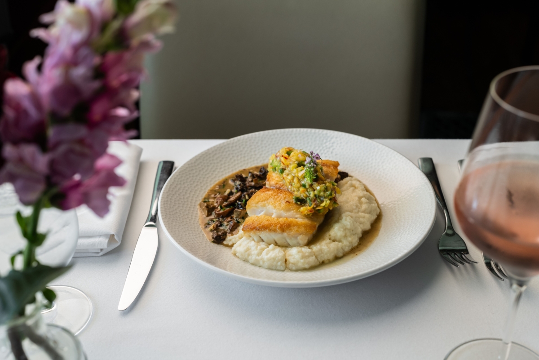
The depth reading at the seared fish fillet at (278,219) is 728 millimeters.
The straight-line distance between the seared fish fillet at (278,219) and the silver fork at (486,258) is 207 millimeters.
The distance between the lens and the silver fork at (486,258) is 695 millimeters.
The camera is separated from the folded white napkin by 760 millimeters.
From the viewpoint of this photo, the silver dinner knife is 736 millimeters away.
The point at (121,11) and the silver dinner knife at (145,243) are 330 millimeters apart.
